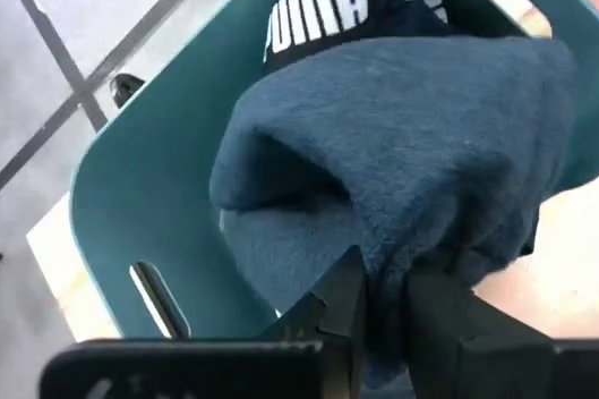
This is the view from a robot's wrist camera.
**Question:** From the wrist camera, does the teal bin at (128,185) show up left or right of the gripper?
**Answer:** Left

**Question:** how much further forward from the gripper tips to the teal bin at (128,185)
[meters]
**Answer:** 0.131 meters

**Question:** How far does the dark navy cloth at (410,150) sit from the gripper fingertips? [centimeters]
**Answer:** 3.5 centimeters

